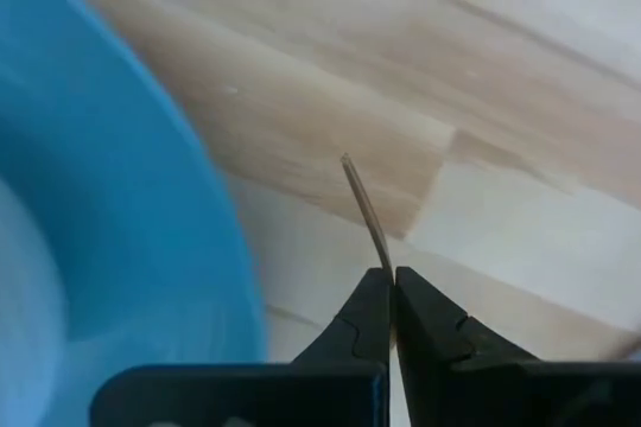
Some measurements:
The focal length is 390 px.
Q1. Is the short length at (361, 195) on the gripper's line, within 3 cm? Reply YES or NO.
A1. YES.

Q2. How much approach distance remains between the fingertips and the short length at (361, 195)? Reply in plain English.
A2. Approx. 3.3 cm.

